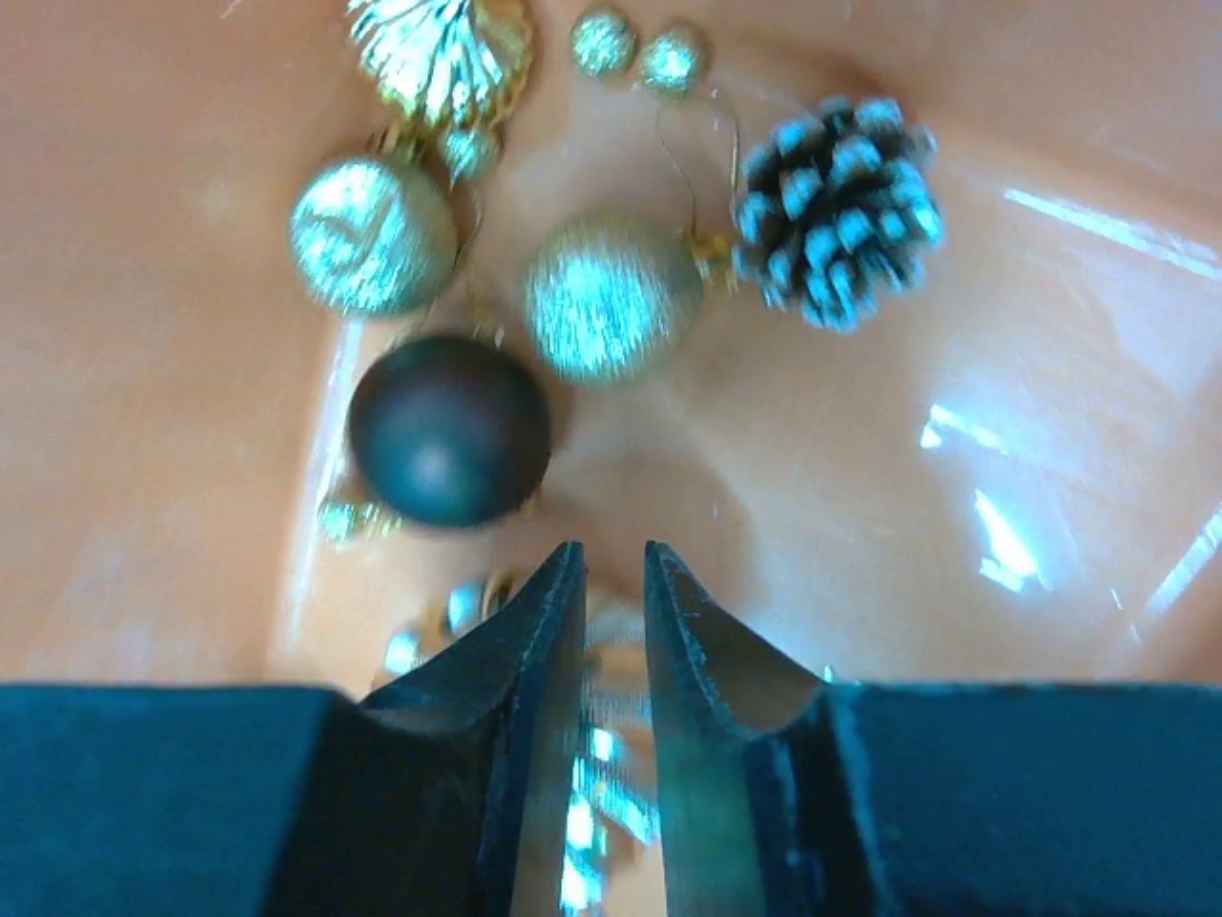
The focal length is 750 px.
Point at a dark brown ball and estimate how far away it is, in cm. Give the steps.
Location: (447, 415)
Endpoints: (348, 430), (550, 430)
Size in the image = 550 − 348 = 202 px
True size ≈ 4.5 cm
Distance = focal length × true size ÷ size in the image = 750 × 4.5 ÷ 202 = 16.7 cm
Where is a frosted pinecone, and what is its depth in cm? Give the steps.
Location: (837, 214)
Endpoints: (838, 98), (838, 329)
Size in the image = 329 − 98 = 231 px
True size ≈ 4.4 cm
Distance = focal length × true size ÷ size in the image = 750 × 4.4 ÷ 231 = 14.3 cm
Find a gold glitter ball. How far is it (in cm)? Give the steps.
Location: (600, 39)
Endpoints: (571, 42), (636, 42)
Size in the image = 636 − 571 = 65 px
True size ≈ 1.4 cm
Distance = focal length × true size ÷ size in the image = 750 × 1.4 ÷ 65 = 16.2 cm
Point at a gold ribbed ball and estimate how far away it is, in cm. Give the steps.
Location: (613, 291)
Endpoints: (531, 334), (691, 253)
Size in the image = √((691 − 531)² + (334 − 253)²) = 179 px
True size ≈ 3.7 cm
Distance = focal length × true size ÷ size in the image = 750 × 3.7 ÷ 179 = 15.5 cm
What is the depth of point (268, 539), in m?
0.226
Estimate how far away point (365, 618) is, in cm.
24.4
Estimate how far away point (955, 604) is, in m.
0.182
